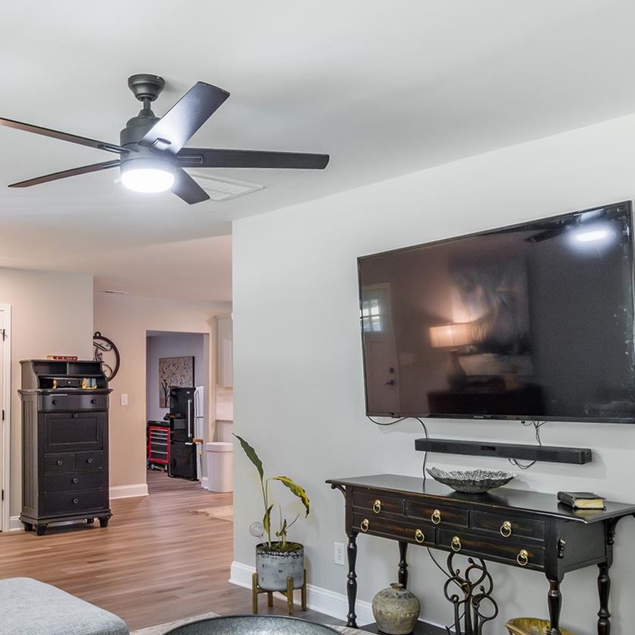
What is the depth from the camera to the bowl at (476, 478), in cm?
321.4
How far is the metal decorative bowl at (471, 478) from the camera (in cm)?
321.4
